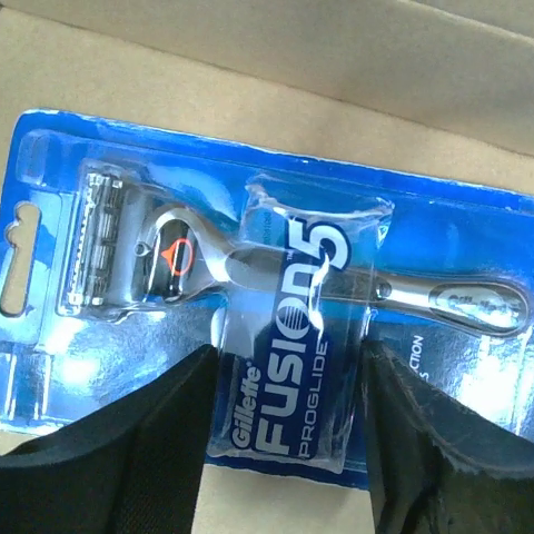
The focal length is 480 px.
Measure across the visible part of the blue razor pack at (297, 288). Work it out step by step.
Actual size ≈ 10.0 cm
Edge pixels: (265, 471), (320, 159)
Apparent size = √((320 − 265)² + (471 − 159)²) = 317 px
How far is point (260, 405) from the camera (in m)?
0.132
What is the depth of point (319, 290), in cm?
13.2
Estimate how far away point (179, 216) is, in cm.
14.3
